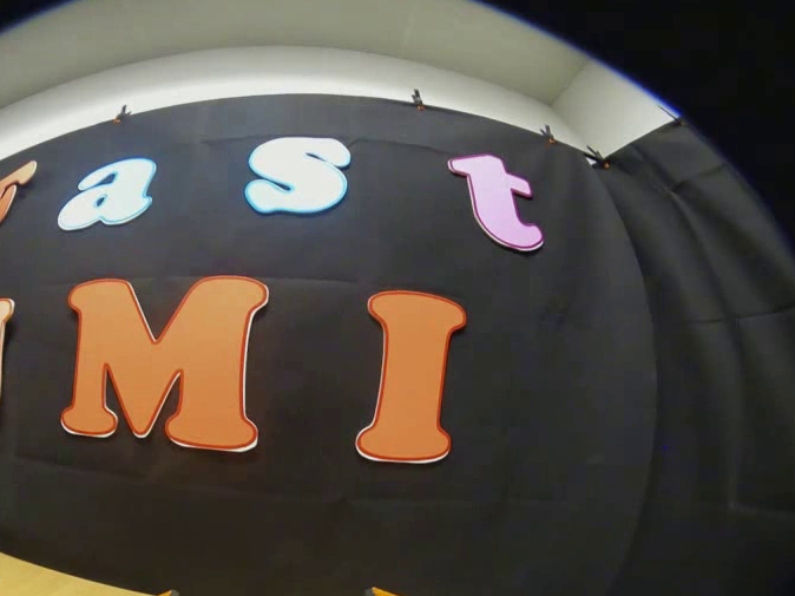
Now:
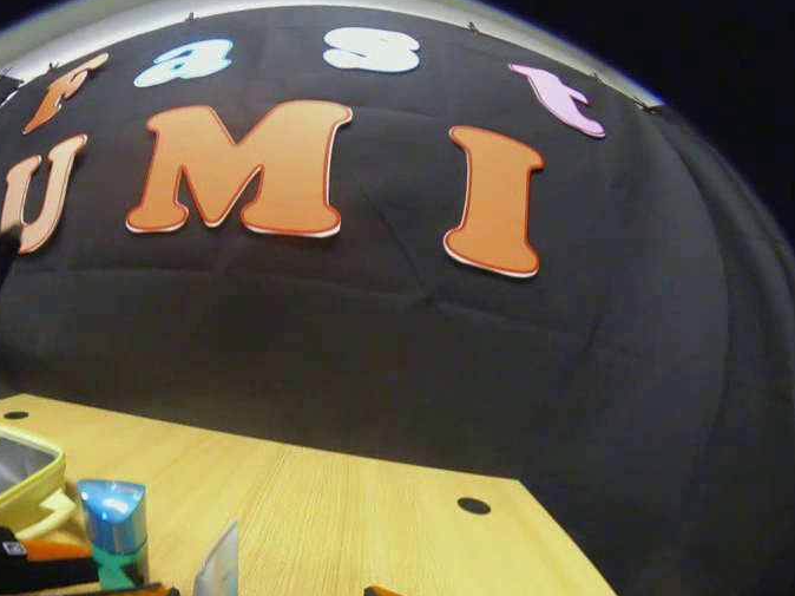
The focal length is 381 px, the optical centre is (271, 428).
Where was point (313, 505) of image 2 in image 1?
out of view
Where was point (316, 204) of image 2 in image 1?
[234, 417]
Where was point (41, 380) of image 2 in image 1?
[4, 541]
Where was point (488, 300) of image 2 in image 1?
[400, 488]
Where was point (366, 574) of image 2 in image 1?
out of view
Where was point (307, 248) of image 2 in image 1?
[228, 461]
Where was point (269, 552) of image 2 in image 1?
out of view
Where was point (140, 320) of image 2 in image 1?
[87, 511]
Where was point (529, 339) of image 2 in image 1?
[440, 513]
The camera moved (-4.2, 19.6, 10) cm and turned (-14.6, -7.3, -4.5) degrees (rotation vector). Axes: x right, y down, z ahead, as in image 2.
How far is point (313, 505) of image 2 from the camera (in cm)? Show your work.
Same point in image 1: out of view, so can't triangulate
Estimated depth ≈ 46.2 cm
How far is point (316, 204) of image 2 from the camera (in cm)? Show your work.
Same point in image 1: (234, 417)
Lens distortion: too large to triangulate
Estimated depth ≈ 46.9 cm
